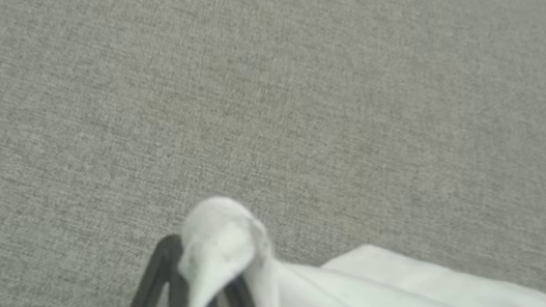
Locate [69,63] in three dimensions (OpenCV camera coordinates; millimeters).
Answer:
(-70, -32, 171)

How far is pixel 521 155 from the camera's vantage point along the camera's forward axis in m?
0.220

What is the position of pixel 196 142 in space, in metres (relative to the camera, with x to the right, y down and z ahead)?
(-0.026, -0.004, 0.169)

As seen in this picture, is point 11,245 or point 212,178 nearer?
point 11,245

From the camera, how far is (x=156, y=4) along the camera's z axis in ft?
0.671

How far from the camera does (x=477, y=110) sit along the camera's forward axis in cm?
22.8

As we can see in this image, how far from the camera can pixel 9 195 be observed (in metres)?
0.135

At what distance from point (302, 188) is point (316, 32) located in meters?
0.082

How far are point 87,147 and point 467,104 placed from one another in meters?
0.156

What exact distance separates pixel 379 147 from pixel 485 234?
0.046 m

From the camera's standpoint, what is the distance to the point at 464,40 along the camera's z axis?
0.260 m

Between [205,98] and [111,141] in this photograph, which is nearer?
[111,141]

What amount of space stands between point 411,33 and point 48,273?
19.1cm

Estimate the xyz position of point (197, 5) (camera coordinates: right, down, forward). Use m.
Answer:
(-0.031, -0.060, 0.212)

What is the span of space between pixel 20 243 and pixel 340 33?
0.520 ft

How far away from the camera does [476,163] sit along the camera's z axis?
207 millimetres

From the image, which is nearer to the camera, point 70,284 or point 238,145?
point 70,284

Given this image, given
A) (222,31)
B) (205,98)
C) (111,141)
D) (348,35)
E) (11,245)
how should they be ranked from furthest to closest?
(348,35) > (222,31) > (205,98) > (111,141) > (11,245)

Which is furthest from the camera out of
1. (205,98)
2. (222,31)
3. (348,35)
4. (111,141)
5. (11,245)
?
(348,35)

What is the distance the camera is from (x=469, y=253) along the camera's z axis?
0.179m

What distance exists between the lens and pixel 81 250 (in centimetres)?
13.3

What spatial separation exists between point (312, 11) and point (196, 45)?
61 mm

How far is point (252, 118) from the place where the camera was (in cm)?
18.3
